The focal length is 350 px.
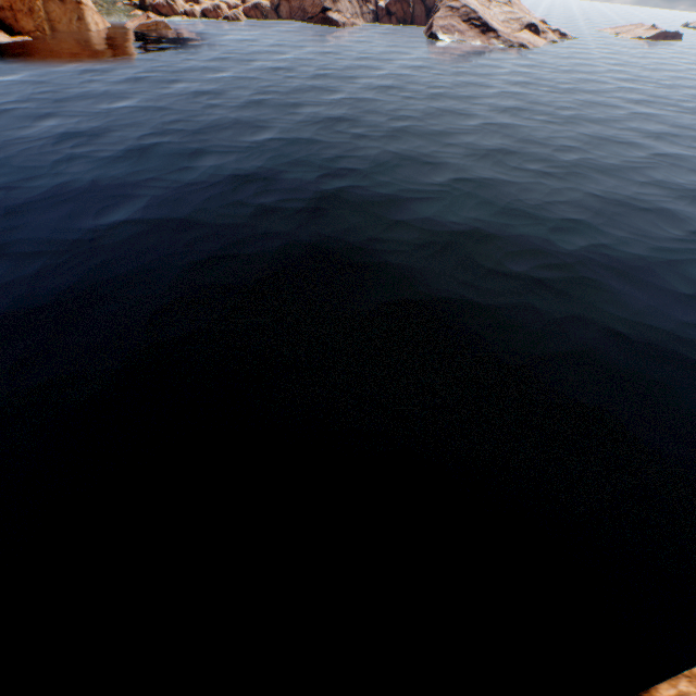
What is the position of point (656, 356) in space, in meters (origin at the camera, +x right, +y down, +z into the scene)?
(16.78, 0.44, 18.94)

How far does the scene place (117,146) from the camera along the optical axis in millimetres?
33719

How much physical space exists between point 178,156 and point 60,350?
969 inches

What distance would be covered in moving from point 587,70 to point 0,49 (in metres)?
114

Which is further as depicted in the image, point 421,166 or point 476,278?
point 421,166

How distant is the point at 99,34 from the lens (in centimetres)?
7212

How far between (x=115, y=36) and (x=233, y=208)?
7942cm

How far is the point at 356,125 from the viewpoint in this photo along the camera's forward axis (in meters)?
42.2

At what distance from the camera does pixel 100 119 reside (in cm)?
3853

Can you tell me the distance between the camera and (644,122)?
167 feet

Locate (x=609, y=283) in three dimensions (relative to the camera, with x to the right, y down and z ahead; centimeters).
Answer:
(1747, -432, 2325)

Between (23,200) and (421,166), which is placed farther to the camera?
(421,166)

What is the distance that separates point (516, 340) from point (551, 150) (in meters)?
34.0

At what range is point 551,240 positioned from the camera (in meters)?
26.5

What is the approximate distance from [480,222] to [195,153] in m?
27.4

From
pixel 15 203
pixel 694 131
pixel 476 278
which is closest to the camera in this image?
pixel 476 278

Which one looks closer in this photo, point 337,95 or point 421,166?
point 421,166

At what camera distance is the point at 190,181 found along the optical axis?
2970cm

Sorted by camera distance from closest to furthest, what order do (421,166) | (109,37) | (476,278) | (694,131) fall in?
1. (476,278)
2. (421,166)
3. (694,131)
4. (109,37)

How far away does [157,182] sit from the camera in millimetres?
29203

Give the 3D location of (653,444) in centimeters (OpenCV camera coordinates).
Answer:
(1339, 423, 1528)

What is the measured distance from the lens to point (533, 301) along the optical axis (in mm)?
21469

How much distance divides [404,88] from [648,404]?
59.7 m
